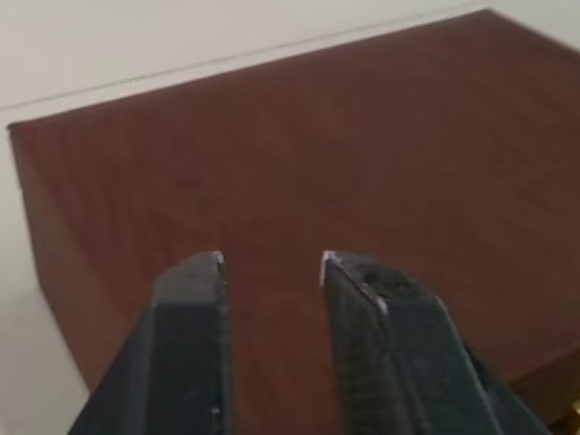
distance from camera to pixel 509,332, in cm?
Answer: Approx. 18.0 cm
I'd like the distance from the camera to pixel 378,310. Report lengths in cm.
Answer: Approx. 7.7 cm
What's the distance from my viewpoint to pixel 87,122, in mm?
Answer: Approx. 249 mm
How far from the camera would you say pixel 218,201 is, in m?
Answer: Approx. 0.218 m
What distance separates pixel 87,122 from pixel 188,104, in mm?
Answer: Approx. 36 mm
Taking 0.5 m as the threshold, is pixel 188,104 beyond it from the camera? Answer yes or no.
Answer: No
